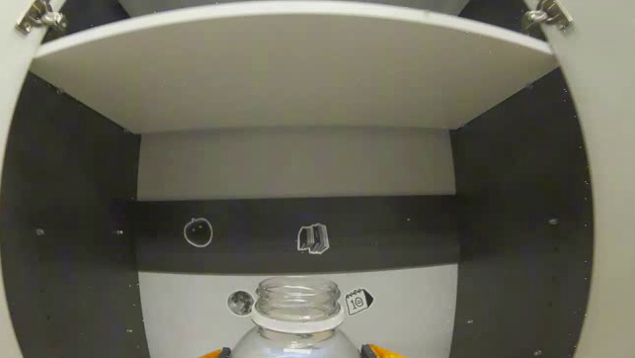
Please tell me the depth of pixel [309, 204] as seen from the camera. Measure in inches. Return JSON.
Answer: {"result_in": 17.1}
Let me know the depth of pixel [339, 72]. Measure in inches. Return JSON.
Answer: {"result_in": 11.6}
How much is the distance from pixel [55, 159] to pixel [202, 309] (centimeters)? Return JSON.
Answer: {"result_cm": 30.1}
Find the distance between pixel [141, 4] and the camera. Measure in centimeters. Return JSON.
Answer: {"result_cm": 30.3}
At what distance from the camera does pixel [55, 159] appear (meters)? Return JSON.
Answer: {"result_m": 0.222}
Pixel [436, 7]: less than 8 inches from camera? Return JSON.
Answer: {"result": false}
